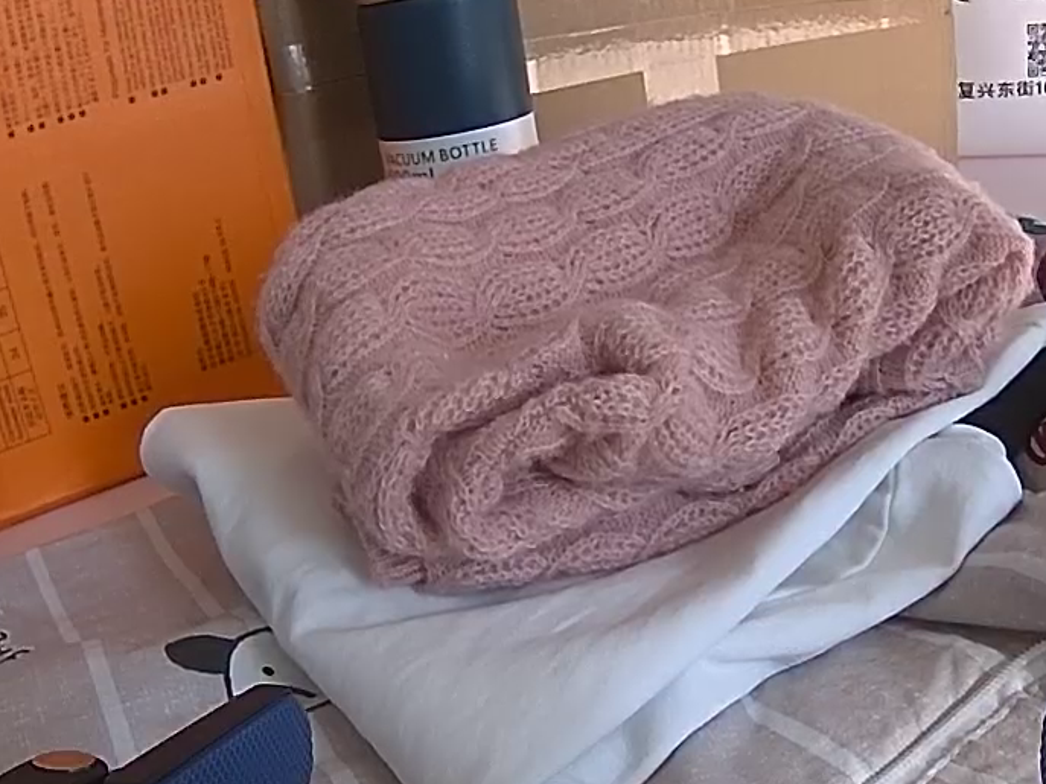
From the image, the width of the fuzzy pink knit sweater at (558, 361) is estimated at 18.2 cm.
Of the fuzzy pink knit sweater at (558, 361) and the cardboard box at (25, 23), the one nearer the lens is the fuzzy pink knit sweater.
As the crow flies, the fuzzy pink knit sweater at (558, 361) to the cardboard box at (25, 23) is 30.5 cm.
